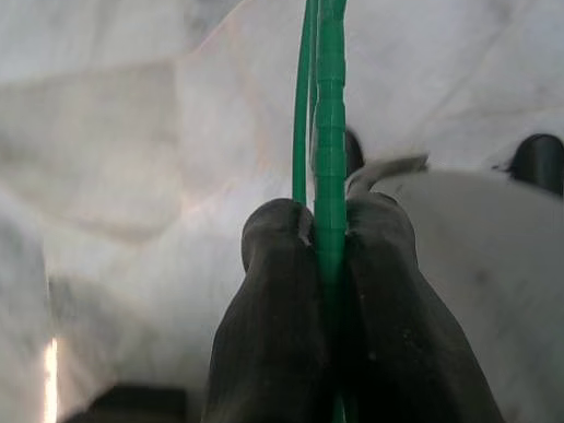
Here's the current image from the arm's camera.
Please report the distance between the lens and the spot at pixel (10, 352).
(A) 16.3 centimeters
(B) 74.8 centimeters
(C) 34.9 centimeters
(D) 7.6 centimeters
(B) 74.8 centimeters
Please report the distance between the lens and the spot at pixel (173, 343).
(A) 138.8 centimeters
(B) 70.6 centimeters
(B) 70.6 centimeters
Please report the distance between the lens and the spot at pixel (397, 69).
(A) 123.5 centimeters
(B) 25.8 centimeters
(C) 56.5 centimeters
(C) 56.5 centimeters
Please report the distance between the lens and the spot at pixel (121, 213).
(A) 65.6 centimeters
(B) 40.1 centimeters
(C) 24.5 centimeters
(A) 65.6 centimeters
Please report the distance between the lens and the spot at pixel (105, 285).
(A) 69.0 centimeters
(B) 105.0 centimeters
(A) 69.0 centimeters
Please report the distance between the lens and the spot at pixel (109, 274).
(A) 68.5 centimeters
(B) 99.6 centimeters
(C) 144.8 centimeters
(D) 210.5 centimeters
(A) 68.5 centimeters
